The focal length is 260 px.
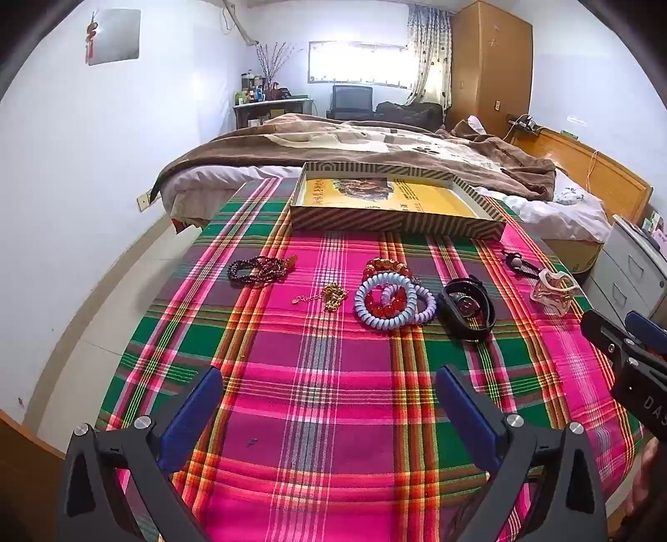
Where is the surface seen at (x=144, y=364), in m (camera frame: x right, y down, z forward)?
(-0.164, 0.064, 0.176)

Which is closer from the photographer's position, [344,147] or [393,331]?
[393,331]

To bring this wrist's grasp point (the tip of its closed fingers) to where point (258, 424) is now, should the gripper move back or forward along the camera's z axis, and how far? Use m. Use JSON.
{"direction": "forward", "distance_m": 0.021}

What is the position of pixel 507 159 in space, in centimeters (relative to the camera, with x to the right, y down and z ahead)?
(108.8, -80.9, 113.4)

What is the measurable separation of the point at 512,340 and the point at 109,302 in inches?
57.13

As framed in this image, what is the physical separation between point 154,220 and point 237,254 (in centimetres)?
146.1

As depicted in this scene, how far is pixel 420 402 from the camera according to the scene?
0.539ft

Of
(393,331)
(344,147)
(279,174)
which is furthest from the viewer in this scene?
(344,147)

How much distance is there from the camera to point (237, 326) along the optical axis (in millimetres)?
214

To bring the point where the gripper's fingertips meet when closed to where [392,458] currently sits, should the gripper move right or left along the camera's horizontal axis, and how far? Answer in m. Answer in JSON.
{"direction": "right", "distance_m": 0.040}

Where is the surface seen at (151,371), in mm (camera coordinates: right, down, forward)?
(-152, 68, 172)

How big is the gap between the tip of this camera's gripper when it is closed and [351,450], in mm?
68

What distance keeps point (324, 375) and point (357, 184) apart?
0.391 m

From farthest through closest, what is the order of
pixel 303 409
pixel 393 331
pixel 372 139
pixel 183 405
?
1. pixel 372 139
2. pixel 393 331
3. pixel 303 409
4. pixel 183 405

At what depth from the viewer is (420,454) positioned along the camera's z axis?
0.135 m

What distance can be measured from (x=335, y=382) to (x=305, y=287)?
0.352 ft

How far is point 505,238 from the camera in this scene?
0.348 meters

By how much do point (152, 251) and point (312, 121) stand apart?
1161mm

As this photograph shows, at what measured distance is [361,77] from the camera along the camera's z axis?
81.16 inches

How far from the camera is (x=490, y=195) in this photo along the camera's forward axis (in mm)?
651

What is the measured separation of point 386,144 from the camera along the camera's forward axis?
103.7 centimetres

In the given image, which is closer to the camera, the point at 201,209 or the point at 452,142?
the point at 201,209

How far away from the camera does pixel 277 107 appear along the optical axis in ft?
6.849

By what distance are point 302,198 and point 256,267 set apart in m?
0.195

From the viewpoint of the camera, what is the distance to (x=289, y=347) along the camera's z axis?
7.89 inches

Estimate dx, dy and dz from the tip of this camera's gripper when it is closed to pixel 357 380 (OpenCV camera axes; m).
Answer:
(0.020, 0.030, 0.049)

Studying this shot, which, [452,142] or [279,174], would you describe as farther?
[452,142]
